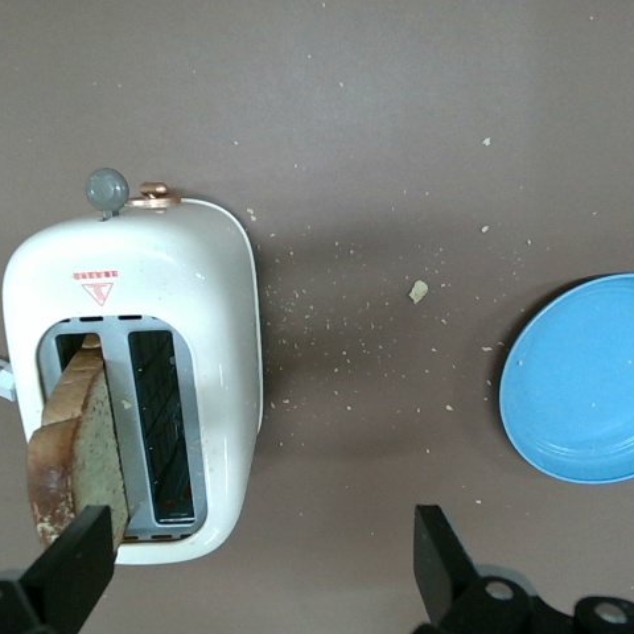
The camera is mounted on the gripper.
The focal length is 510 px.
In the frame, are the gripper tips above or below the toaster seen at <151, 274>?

Below.

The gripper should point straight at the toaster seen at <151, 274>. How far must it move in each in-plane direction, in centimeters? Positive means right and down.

[-6.8, -7.8]

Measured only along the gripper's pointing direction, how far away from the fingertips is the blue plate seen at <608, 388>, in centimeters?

29.9

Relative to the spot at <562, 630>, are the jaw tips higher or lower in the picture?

Higher.

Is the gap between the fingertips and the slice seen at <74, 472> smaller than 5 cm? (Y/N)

N.

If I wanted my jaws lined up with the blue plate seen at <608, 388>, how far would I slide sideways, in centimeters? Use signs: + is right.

29.4

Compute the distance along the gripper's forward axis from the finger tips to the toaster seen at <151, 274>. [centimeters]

11.6

